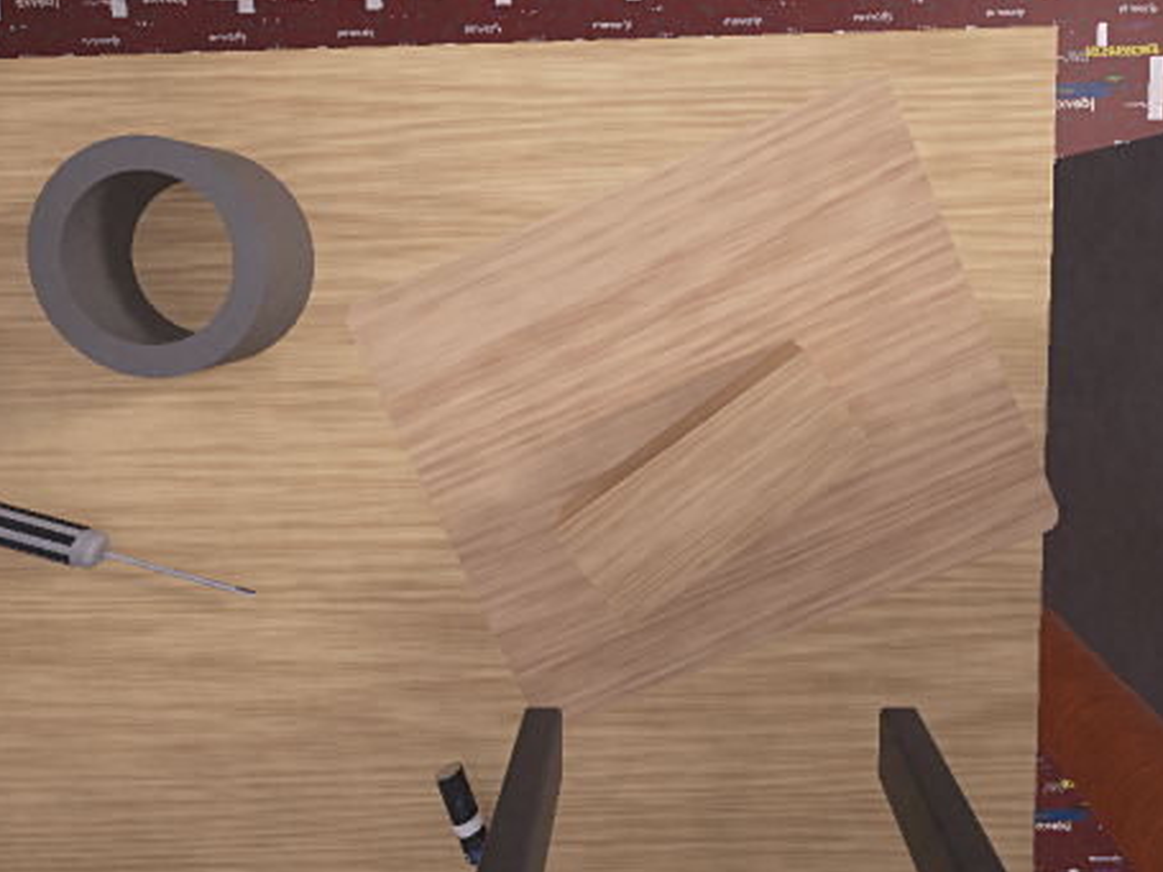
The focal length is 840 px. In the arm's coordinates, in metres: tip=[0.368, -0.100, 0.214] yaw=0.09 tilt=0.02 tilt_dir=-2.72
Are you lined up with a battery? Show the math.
Battery: at (463, 811)
Where the gripper would land: (696, 442)
Error right in the image ≈ -0.117 m
Error up in the image ≈ -0.200 m
Image right, in the arm's axes = (cos(yaw), sin(yaw)) = (cos(0.09), sin(0.09)) = (0.996, 0.090)
Image up, in the arm's axes = (-sin(yaw), cos(yaw)) = (-0.090, 0.996)
Move = error right × image right + error up × image up = -0.117 × (0.996, 0.090) + (-0.200) × (-0.090, 0.996) = (-0.099, -0.210) m
Target = tip + move = (0.368, -0.100) + (-0.099, -0.210) = (0.269, -0.310) m
Length of the move = √((-0.099)² + (-0.210)²) = 0.232 m
Lined up (within 0.02 m)? 0.232 ≥ 0.02, so no
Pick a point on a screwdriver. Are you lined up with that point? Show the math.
Screwdriver: at (57, 540)
Where the gripper would land: (696, 442)
Error right in the image ≈ -0.312 m
Error up in the image ≈ -0.056 m
Image right, in the arm's axes = (cos(yaw), sin(yaw)) = (cos(0.09), sin(0.09)) = (0.996, 0.090)
Image up, in the arm's axes = (-sin(yaw), cos(yaw)) = (-0.090, 0.996)
Move = error right × image right + error up × image up = -0.312 × (0.996, 0.090) + (-0.056) × (-0.090, 0.996) = (-0.306, -0.084) m
Target = tip + move = (0.368, -0.100) + (-0.306, -0.084) = (0.062, -0.184) m
Length of the move = √((-0.306)² + (-0.084)²) = 0.317 m
Lined up (within 0.02 m)? 0.317 ≥ 0.02, so no
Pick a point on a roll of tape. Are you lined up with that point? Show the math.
Roll of tape: at (100, 256)
Where the gripper would land: (696, 442)
Error right in the image ≈ -0.278 m
Error up in the image ≈ 0.082 m
Image right, in the arm's axes = (cos(yaw), sin(yaw)) = (cos(0.09), sin(0.09)) = (0.996, 0.090)
Image up, in the arm's axes = (-sin(yaw), cos(yaw)) = (-0.090, 0.996)
Move = error right × image right + error up × image up = -0.278 × (0.996, 0.090) + 0.082 × (-0.090, 0.996) = (-0.284, 0.057) m
Target = tip + move = (0.368, -0.100) + (-0.284, 0.057) = (0.084, -0.043) m
Length of the move = √((-0.284)² + 0.057²) = 0.290 m
Lined up (within 0.02 m)? 0.290 ≥ 0.02, so no
